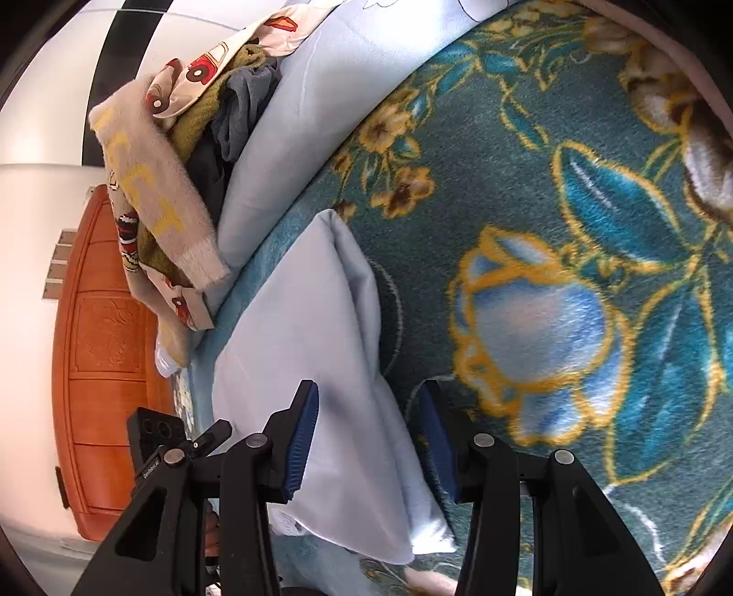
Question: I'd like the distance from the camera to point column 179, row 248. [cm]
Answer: 27.2 centimeters

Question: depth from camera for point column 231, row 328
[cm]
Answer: 34.2 centimeters

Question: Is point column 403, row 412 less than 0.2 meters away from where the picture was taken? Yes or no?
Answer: Yes

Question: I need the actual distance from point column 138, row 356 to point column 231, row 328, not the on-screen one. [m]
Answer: 0.933 meters

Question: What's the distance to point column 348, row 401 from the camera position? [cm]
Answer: 12.2 centimeters

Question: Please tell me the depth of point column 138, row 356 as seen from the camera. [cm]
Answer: 86.9 centimeters

